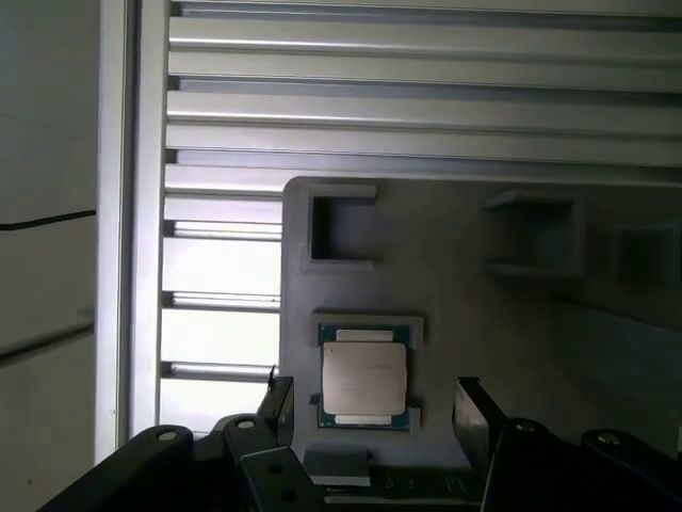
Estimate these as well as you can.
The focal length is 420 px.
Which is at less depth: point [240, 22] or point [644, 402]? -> point [644, 402]
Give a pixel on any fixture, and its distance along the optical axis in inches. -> [480, 320], 9 inches
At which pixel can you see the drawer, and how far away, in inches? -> not in this picture
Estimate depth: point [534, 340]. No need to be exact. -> approx. 9 inches
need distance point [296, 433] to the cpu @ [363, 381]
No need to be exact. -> approx. 2 inches
